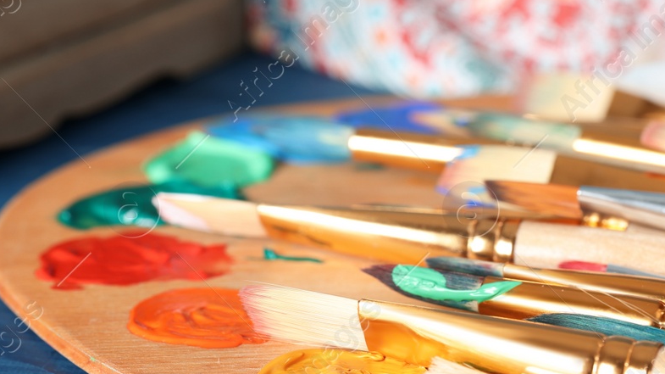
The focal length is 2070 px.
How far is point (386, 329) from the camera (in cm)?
32.0
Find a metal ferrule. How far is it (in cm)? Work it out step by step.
Location: (511, 348)
Edges: (359, 315), (649, 372)
Size in the image = sqrt((649 - 359)^2 + (372 - 315)^2) = 296 px
Real size: about 4.4 cm
Depth = focal length * real size / size in the image = 2070 * 4.4 / 296 = 30.8 cm
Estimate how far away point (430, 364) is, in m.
0.32
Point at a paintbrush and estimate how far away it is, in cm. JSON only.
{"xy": [601, 170], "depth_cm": 36.7}
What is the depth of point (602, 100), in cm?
41.7
